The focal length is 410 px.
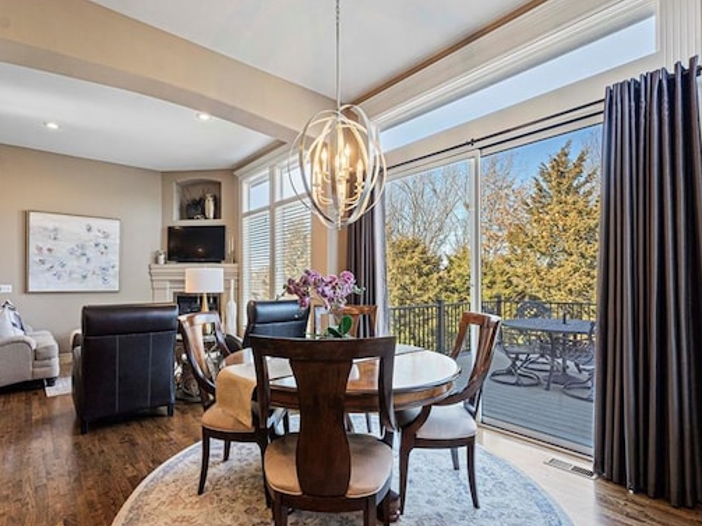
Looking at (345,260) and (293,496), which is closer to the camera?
(293,496)

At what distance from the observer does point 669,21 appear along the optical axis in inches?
100

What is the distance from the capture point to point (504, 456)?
9.54ft

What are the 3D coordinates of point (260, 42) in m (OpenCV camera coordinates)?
(-0.78, -1.87, 3.50)

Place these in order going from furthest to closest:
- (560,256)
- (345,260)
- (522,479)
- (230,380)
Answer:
(345,260) → (560,256) → (522,479) → (230,380)

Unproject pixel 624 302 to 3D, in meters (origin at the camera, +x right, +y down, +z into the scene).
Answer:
(1.58, 0.23, 2.51)

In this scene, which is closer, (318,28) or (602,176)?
(602,176)

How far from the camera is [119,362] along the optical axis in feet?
10.7

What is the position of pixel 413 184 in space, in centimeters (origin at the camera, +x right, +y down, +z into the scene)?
(61, -78, 420)

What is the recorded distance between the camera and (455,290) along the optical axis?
3754mm

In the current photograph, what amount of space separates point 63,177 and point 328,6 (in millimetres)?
5262

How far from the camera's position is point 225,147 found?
6.08m

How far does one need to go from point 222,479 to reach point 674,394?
2.59 metres

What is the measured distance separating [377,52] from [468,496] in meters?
3.51

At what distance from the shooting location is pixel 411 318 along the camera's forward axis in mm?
4190

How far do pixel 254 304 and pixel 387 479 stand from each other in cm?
210

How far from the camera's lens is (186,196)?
7.55 metres

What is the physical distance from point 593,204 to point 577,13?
4.23ft

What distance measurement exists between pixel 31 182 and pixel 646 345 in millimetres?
7413

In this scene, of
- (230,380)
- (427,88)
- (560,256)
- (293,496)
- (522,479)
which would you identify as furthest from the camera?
(427,88)

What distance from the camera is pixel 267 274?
647 cm

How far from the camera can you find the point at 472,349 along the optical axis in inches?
143

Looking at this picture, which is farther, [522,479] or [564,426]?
[564,426]
